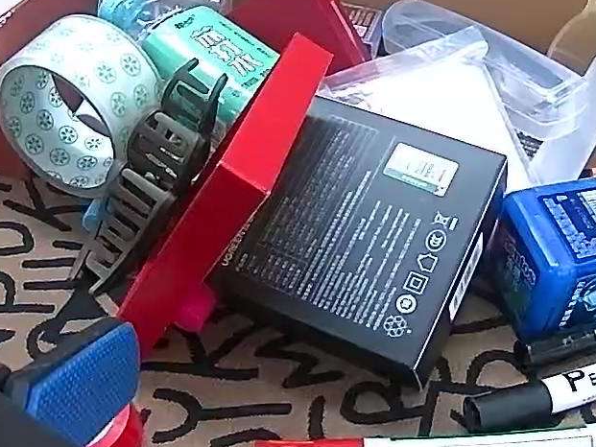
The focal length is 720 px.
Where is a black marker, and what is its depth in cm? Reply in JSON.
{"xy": [536, 398], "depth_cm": 27.6}
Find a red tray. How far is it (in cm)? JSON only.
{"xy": [228, 192], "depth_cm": 22.8}
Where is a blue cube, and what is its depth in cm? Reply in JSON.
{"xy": [574, 254], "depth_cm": 29.5}
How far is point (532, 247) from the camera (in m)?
0.301
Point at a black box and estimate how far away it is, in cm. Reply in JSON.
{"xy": [372, 221], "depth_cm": 29.3}
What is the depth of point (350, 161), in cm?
30.6
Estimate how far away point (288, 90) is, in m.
0.271
